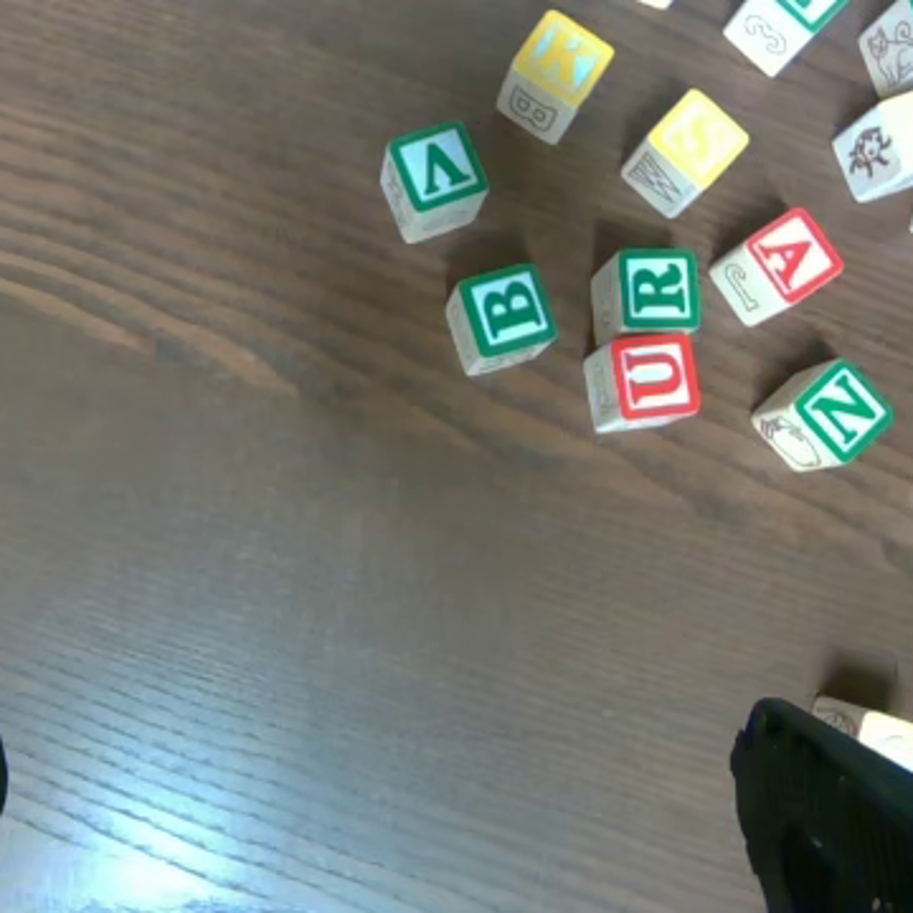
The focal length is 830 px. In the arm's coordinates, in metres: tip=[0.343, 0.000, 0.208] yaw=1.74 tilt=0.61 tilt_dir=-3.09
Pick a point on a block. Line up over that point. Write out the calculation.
Block: pixel (906, 138)
Where the gripper would land: (313, 631)
Gap right in the image ≈ 0.224 m
Gap up in the image ≈ 0.188 m
Image right, in the arm's axes = (cos(yaw), sin(yaw)) = (cos(1.74), sin(1.74)) = (-0.168, 0.986)
Image up, in the arm's axes = (-sin(yaw), cos(yaw)) = (-0.986, -0.168)
Move = gap right × image right + gap up × image up = 0.224 × (-0.168, 0.986) + 0.188 × (-0.986, -0.168) = (-0.223, 0.189) m
New position = tip + move = (0.343, 0.000) + (-0.223, 0.189) = (0.120, 0.189) m
Length of the move = √((-0.223)² + 0.189²) = 0.292 m
Already lined up (within 0.02 m)? 0.292 ≥ 0.02, so no
